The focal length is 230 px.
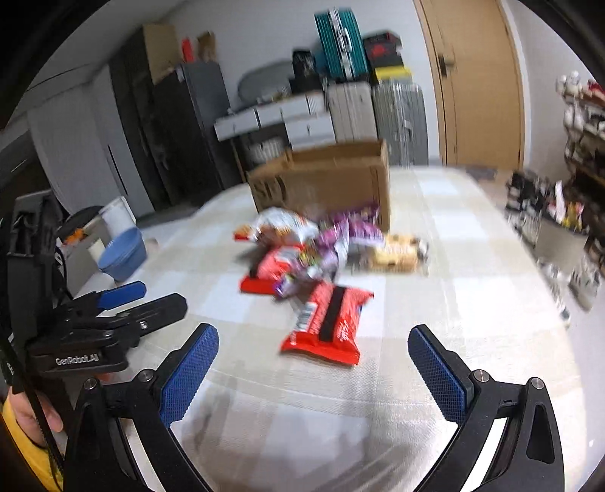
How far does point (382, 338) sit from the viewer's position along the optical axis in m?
0.203

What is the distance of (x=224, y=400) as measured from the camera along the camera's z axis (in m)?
0.177

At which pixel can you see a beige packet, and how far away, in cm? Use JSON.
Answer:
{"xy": [397, 254], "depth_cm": 27.2}

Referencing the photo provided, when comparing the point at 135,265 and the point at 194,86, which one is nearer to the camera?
the point at 135,265

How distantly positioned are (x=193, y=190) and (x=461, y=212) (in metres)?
2.707

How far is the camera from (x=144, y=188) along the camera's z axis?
2.492 metres

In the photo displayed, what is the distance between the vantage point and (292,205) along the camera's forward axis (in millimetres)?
355

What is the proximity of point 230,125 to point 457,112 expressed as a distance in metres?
2.414

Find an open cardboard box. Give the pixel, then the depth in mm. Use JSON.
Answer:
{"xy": [325, 181], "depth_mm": 312}

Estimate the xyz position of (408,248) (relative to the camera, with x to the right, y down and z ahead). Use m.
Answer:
(0.120, -0.017, 0.276)

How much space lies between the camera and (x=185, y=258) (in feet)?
1.340

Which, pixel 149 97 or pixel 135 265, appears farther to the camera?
pixel 149 97

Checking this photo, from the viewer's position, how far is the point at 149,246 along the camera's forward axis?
0.620 m

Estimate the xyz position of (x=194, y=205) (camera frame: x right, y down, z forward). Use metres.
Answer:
(-1.419, -0.680, 2.478)

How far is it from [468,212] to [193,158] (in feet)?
8.270

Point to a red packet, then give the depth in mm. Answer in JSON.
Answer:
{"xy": [328, 321], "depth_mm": 205}

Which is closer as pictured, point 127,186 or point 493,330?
point 493,330

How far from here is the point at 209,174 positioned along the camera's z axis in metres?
2.125

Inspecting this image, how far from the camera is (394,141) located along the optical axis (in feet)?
5.401

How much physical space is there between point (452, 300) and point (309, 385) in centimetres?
16.9
